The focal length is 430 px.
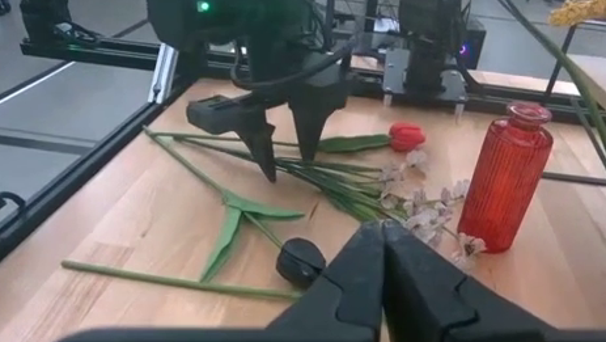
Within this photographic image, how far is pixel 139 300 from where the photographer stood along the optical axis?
1.046 ft

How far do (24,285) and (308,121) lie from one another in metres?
0.277

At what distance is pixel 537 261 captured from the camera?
36.1 cm

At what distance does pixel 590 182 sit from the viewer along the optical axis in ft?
1.536

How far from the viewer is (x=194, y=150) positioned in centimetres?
49.6

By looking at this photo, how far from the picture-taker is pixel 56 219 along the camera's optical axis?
0.390m

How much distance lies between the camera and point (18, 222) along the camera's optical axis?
0.378 m

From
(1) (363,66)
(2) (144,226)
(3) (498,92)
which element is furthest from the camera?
(1) (363,66)

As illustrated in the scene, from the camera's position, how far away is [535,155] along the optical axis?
0.316 meters

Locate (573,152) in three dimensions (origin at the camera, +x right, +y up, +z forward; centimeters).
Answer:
(35.8, 2.4, 52.6)

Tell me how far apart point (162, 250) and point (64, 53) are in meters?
0.487

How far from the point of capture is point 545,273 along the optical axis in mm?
350

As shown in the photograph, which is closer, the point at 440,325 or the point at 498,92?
the point at 440,325

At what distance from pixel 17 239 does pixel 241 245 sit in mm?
182

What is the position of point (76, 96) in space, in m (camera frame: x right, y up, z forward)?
(-1.211, 0.402, 2.390)

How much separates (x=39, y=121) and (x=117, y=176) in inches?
79.05

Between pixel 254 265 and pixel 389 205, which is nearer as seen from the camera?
pixel 254 265

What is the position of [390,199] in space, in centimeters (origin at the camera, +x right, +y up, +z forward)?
(8.6, -2.8, 40.8)

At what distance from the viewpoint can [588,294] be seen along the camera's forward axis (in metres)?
0.331

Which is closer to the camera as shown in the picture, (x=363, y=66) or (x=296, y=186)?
(x=296, y=186)

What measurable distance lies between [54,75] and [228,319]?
2.776 metres

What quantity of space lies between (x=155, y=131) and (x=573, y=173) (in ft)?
1.671

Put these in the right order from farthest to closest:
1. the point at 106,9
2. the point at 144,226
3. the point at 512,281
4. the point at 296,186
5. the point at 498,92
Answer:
1. the point at 106,9
2. the point at 498,92
3. the point at 296,186
4. the point at 144,226
5. the point at 512,281
